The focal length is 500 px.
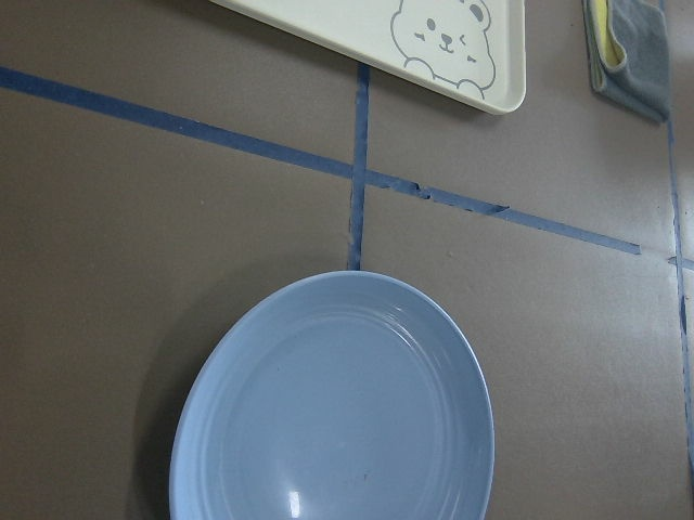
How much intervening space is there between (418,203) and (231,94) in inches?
5.64

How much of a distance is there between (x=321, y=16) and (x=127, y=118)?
14.4 centimetres

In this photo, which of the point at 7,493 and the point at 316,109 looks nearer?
the point at 7,493

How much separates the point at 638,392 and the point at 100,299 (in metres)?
0.452

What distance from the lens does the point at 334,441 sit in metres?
0.292

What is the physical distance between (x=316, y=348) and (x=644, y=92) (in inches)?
17.63

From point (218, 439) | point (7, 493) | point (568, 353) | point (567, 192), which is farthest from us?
point (567, 192)

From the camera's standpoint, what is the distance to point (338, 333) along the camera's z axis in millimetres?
303

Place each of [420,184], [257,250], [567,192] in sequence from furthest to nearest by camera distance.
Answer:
[567,192] > [420,184] > [257,250]

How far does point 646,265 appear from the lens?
494 millimetres

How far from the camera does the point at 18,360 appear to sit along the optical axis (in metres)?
0.222

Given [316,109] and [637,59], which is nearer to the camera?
[316,109]

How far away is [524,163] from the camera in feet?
1.373

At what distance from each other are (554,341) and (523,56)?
237mm

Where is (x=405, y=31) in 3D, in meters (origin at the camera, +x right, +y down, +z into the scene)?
(0.041, -0.167, 0.363)

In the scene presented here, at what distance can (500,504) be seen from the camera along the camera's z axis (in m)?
0.357

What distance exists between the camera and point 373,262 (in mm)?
328

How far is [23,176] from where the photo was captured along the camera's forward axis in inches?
9.14

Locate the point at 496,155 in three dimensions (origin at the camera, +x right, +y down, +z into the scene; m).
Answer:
(0.118, -0.086, 0.402)

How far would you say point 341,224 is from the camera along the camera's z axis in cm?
31.8

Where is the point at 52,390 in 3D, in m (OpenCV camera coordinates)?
(-0.133, 0.058, 0.227)

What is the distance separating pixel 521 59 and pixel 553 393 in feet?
0.903

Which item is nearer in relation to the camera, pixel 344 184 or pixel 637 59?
pixel 344 184
